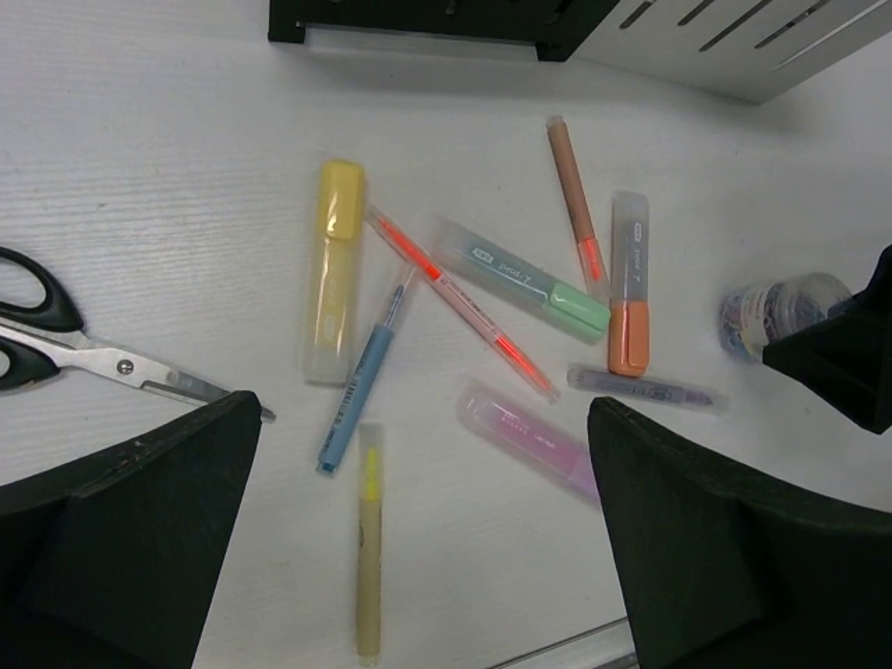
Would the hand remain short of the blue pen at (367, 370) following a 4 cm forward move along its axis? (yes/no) Yes.
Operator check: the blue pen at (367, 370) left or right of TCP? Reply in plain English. Measured against the claw, the blue pen at (367, 370) lies left.
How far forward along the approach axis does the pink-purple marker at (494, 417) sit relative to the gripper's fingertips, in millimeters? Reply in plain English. The fingertips would draw level with the pink-purple marker at (494, 417) after a forward move of 76 mm.
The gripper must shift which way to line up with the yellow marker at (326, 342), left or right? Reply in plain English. The lateral correction needed for the yellow marker at (326, 342) is to the left.
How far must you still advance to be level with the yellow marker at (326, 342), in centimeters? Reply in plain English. The along-axis distance from the fingertips to the yellow marker at (326, 342) works out to 9.3 cm.
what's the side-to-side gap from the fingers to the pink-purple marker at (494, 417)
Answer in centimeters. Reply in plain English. Seen from the wrist camera, the pink-purple marker at (494, 417) is offset from the fingertips by 3.5 cm right.
